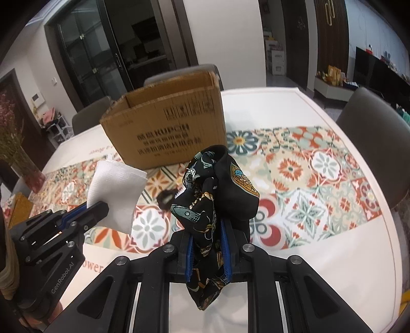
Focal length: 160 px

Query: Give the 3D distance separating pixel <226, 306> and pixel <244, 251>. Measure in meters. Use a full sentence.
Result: The straight-line distance between pixel <226, 306> and pixel <244, 251> is 0.159 meters.
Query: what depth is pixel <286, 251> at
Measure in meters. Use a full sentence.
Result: The distance from the camera to pixel <286, 251> is 0.190 meters.
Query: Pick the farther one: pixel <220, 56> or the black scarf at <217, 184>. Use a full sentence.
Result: Measured from the camera, the farther of pixel <220, 56> and the black scarf at <217, 184> is pixel <220, 56>.
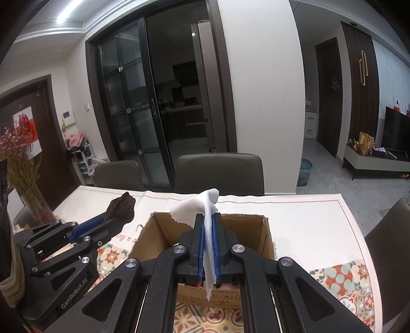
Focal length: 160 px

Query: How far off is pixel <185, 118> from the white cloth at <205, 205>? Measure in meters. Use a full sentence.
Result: From the white cloth at <205, 205> to pixel <185, 118> it is 3.421 meters.
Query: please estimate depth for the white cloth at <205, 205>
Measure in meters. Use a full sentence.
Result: The depth of the white cloth at <205, 205> is 0.115 meters.
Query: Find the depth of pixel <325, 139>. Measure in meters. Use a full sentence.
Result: Relative to the camera, pixel <325, 139> sits at a depth of 2.391 meters.
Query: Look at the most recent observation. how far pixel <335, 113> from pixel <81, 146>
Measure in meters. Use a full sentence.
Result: The distance from pixel <335, 113> to pixel <81, 146> is 3.872 meters.
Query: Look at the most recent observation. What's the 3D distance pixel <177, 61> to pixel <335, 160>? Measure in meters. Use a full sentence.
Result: In the real scene, pixel <177, 61> and pixel <335, 160> are separated by 3.611 meters, point to point.
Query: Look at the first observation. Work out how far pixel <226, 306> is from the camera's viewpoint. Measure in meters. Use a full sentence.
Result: The camera depth at pixel <226, 306> is 0.157 meters.
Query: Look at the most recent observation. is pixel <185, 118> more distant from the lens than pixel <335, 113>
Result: yes
